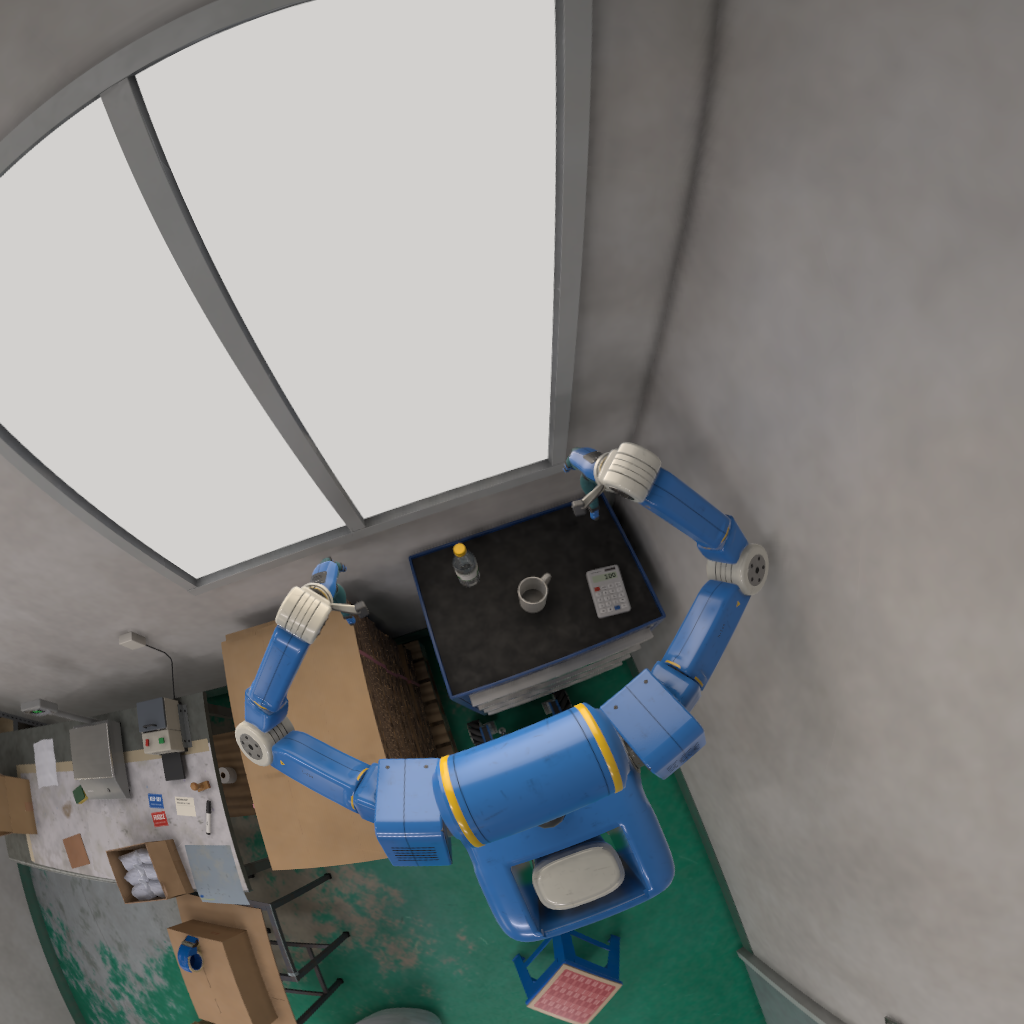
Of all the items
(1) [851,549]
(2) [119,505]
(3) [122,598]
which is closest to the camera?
(1) [851,549]

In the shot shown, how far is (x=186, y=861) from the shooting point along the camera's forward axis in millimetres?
956

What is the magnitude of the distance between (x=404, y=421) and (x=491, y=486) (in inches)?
13.20

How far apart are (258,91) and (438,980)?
2861 millimetres

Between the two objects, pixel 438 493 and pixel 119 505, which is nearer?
pixel 119 505

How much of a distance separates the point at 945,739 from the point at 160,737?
83.26 inches

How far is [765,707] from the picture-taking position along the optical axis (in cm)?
90.6

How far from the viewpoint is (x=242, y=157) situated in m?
0.351

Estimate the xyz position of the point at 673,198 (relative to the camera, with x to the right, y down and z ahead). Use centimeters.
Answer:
(28.4, -55.1, 60.9)

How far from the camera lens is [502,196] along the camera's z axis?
538 millimetres

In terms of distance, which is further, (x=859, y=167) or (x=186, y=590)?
(x=186, y=590)

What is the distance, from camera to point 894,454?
0.432m

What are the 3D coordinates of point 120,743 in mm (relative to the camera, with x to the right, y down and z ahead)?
(-1607, 950, 1136)

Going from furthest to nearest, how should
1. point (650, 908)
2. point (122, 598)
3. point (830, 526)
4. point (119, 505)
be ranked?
1. point (650, 908)
2. point (122, 598)
3. point (119, 505)
4. point (830, 526)

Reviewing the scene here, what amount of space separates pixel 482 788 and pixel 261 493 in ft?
2.592

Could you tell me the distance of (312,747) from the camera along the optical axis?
2.201ft

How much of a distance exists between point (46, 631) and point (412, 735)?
4.810 feet

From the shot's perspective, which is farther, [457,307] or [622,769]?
[457,307]

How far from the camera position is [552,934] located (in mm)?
466

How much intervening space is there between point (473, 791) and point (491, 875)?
298 millimetres

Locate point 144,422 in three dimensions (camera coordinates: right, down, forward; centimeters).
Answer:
(-66.2, -16.1, 59.6)

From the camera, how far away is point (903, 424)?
40.4 cm

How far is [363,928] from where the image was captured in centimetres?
137.0
